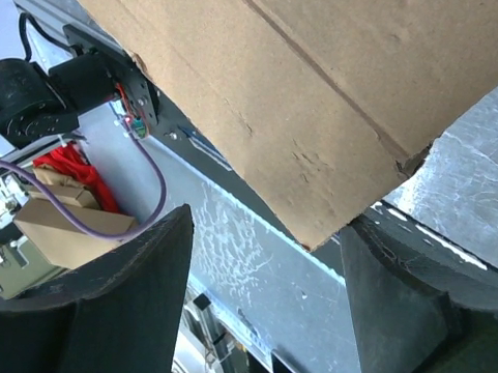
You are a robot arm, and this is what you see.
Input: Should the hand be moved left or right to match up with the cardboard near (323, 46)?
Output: Right
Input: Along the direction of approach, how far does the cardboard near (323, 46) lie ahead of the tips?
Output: 0.8cm
